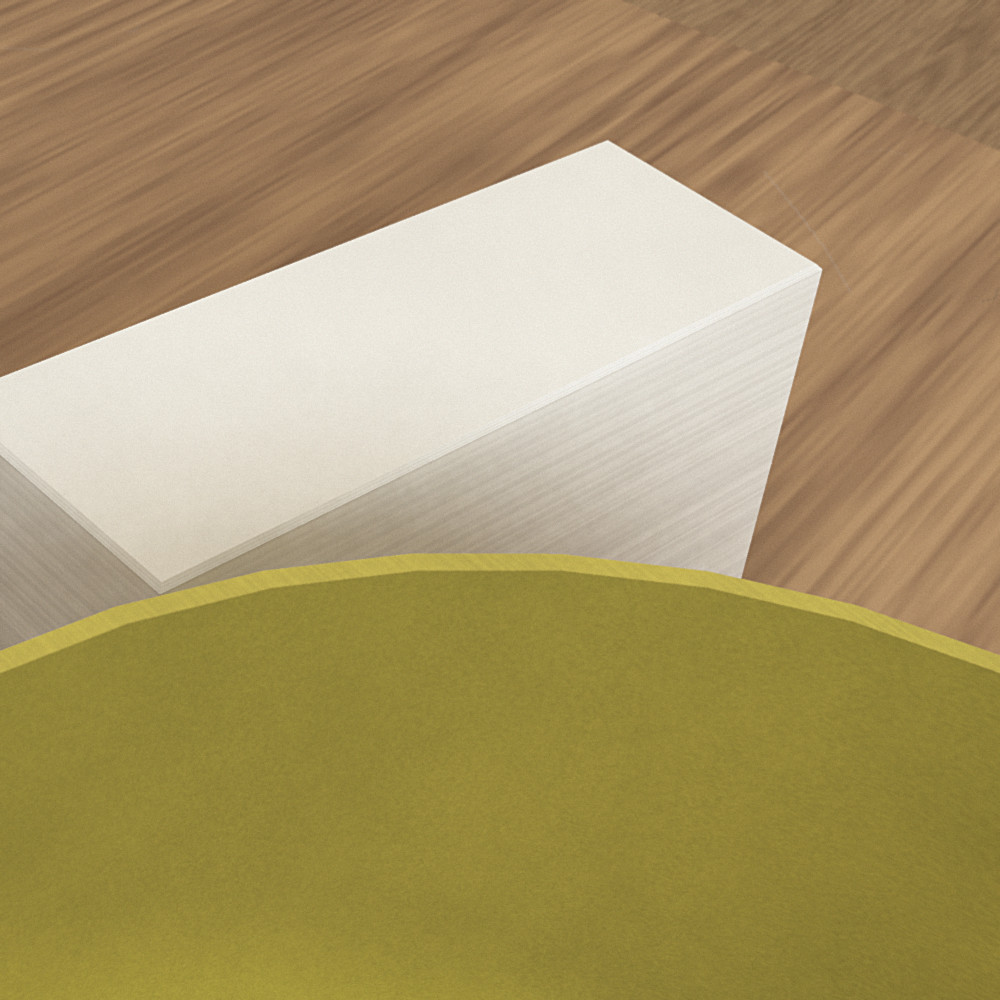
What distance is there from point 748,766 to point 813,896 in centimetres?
2.2

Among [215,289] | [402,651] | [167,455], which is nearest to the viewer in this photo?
[402,651]

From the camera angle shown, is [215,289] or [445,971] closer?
[445,971]

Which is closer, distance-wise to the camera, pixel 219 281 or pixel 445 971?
pixel 445 971

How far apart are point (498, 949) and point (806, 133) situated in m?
0.351

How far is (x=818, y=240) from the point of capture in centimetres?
53.5

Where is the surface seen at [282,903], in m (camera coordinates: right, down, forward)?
(-0.028, 0.051, 0.265)

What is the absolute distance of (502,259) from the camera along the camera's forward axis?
0.360 metres

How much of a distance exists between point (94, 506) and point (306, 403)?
0.041 metres

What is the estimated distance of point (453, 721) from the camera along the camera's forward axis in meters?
0.253

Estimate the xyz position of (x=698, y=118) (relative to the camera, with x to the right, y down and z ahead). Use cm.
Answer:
(5.5, -10.5, 57.8)

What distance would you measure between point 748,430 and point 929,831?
0.143 meters

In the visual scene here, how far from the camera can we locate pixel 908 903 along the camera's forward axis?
0.260 m

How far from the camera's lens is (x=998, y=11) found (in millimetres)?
2475

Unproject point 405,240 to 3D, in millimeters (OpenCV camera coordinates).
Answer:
(-16, -45, 361)

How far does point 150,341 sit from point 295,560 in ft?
0.160

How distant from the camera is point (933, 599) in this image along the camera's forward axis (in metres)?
0.428

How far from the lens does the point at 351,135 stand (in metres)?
0.546

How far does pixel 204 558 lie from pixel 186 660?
0.058 m

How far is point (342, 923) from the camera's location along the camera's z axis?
0.891 ft

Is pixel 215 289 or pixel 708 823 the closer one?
pixel 708 823

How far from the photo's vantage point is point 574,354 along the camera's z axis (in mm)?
340

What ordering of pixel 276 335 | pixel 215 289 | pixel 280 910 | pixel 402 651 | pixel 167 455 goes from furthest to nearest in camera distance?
pixel 215 289 > pixel 276 335 > pixel 167 455 > pixel 280 910 > pixel 402 651
